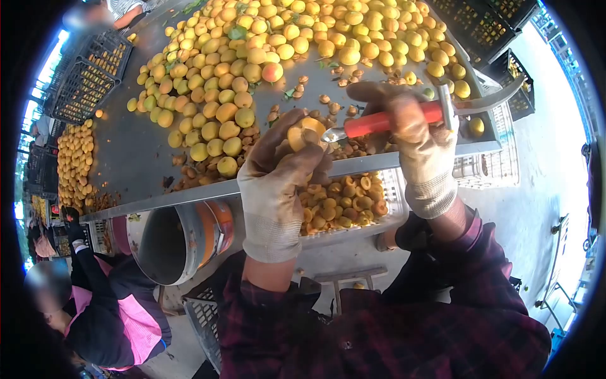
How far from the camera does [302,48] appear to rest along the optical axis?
0.38 metres

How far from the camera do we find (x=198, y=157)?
35.8cm

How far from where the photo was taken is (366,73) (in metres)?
0.40

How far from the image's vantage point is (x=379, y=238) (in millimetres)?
724

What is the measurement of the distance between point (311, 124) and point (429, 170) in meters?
0.12

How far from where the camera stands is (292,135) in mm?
198

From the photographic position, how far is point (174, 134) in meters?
0.37

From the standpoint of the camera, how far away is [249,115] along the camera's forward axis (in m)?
0.36

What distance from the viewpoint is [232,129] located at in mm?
354

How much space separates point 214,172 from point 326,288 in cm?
62.8

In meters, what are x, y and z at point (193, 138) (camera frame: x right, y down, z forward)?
(-0.252, -0.103, 0.356)

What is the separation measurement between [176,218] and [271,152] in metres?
0.38

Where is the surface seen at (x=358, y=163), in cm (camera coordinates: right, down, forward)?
(8.1, -3.8, 31.5)

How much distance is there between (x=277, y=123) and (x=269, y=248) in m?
0.13

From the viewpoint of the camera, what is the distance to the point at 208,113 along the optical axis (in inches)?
14.21

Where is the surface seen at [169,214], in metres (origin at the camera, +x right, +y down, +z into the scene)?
(-0.366, 0.072, 0.406)

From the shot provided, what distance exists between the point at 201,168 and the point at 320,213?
35.5 cm
